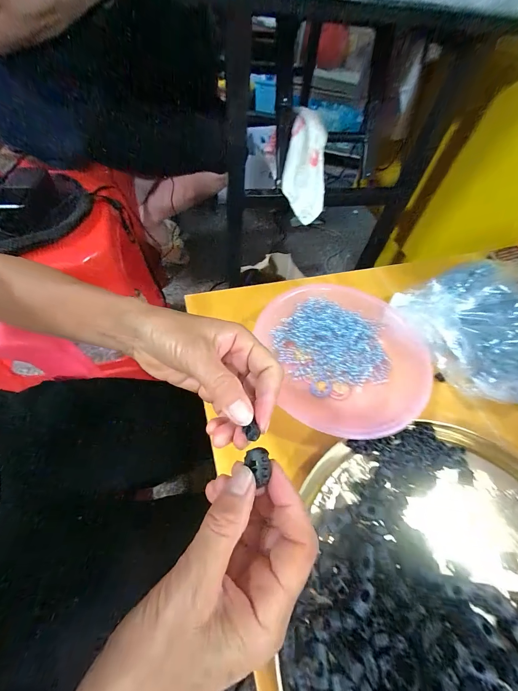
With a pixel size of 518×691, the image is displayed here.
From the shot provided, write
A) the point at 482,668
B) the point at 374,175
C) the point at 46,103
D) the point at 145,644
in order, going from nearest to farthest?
1. the point at 145,644
2. the point at 482,668
3. the point at 46,103
4. the point at 374,175

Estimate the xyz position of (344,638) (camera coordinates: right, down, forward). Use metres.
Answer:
(0.061, 0.208, 0.198)

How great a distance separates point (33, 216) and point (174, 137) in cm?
49.5

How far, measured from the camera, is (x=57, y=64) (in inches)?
20.43

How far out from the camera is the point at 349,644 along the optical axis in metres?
0.195

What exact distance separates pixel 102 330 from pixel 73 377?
0.236m

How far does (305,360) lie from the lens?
0.327 m

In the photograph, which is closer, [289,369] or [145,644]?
[145,644]

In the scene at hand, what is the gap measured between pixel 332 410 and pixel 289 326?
0.361 ft

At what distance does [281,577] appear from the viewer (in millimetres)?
140

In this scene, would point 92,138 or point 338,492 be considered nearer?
point 338,492

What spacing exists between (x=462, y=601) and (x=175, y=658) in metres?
0.221

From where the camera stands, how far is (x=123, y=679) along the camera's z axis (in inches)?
4.56

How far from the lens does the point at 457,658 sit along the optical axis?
0.613 feet

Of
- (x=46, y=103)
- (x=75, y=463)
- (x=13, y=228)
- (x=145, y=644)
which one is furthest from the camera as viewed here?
(x=46, y=103)

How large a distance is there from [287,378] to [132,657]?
9.12 inches

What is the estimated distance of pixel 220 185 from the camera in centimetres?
76.1

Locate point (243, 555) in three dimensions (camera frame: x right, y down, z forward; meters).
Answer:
(-0.010, 0.128, 0.170)

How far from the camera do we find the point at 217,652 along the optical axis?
0.121 metres

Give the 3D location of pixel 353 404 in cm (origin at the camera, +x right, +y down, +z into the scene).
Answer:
(10.4, 6.5, 30.4)

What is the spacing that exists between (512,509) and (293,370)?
0.786ft

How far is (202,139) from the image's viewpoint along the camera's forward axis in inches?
31.59

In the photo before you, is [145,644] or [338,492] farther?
[338,492]
